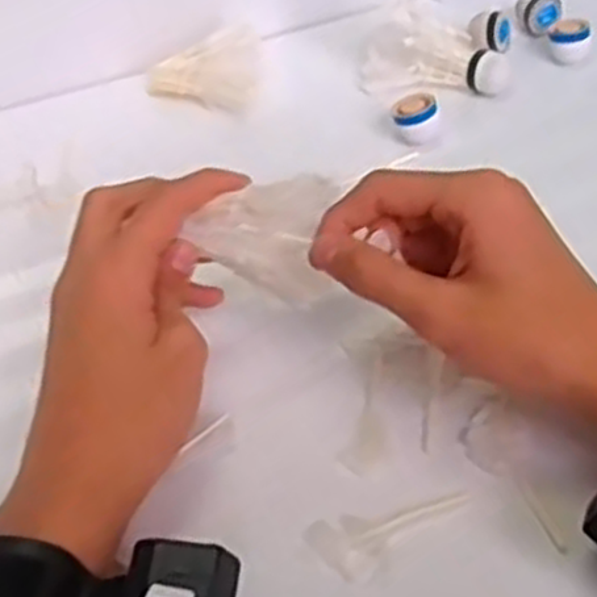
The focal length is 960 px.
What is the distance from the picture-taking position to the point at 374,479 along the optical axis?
0.395 meters

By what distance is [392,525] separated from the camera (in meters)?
0.378

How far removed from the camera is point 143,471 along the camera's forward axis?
14.19 inches

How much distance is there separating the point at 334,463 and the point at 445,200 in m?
0.120

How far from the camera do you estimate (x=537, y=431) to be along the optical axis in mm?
397

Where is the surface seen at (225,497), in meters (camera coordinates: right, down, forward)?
(-0.029, 0.080, 0.396)

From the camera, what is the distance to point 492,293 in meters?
0.350

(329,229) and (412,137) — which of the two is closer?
(329,229)

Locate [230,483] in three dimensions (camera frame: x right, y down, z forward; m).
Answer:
(-0.027, 0.075, 0.401)

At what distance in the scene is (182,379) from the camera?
379 mm

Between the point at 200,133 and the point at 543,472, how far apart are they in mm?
312

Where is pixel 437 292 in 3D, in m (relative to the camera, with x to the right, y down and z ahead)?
(0.052, -0.002, 0.357)

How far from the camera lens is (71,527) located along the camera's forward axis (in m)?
0.345

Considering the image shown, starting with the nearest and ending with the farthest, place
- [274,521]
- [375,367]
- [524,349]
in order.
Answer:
[524,349], [274,521], [375,367]

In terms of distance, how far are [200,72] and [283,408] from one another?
25.8cm

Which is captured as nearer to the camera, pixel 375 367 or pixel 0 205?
pixel 375 367

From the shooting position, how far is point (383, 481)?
1.291ft

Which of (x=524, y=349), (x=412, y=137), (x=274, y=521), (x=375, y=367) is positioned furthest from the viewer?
(x=412, y=137)

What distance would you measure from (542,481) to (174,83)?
0.353 metres

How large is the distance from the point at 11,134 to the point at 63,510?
0.323 m

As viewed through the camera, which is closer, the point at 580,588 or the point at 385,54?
the point at 580,588

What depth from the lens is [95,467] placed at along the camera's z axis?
35.6cm

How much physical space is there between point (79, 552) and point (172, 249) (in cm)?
13.5
